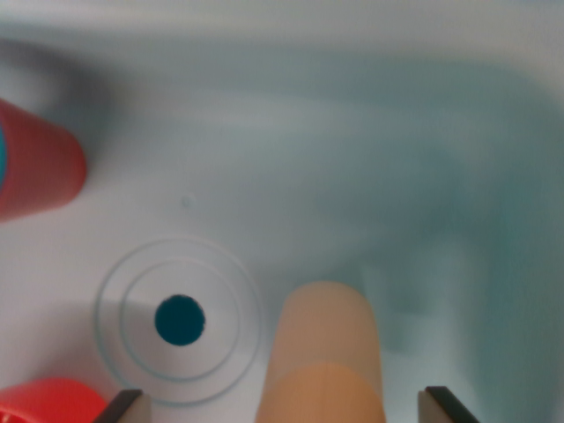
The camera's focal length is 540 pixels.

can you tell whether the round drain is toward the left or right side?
Left
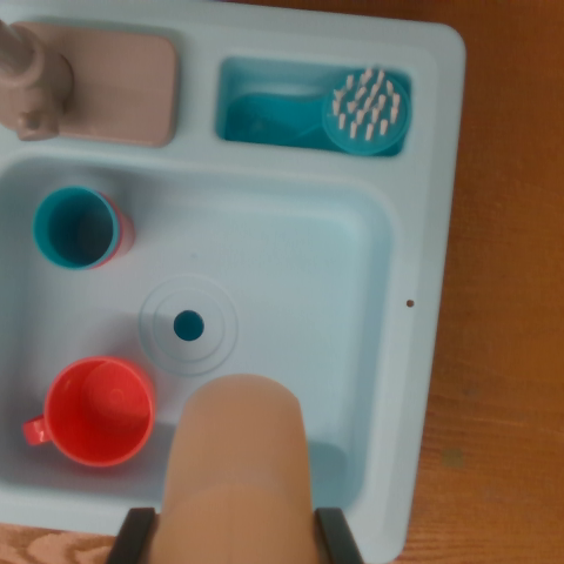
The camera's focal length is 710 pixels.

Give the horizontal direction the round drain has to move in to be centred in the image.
Right
